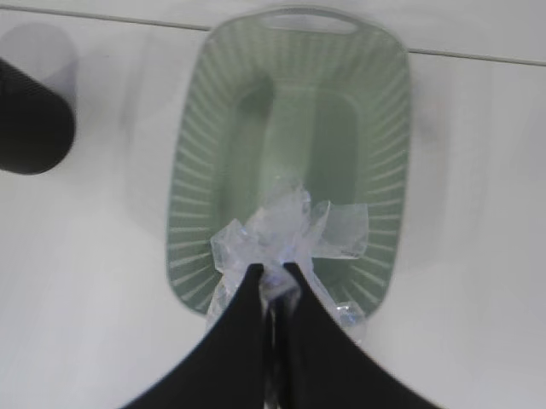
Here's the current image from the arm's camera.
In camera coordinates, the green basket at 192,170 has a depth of 32.0 cm.
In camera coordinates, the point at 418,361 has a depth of 34.7 cm.
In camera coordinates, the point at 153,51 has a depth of 38.9 cm.
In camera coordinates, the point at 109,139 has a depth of 38.1 cm.
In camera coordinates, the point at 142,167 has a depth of 37.7 cm.
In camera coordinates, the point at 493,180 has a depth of 36.0 cm.
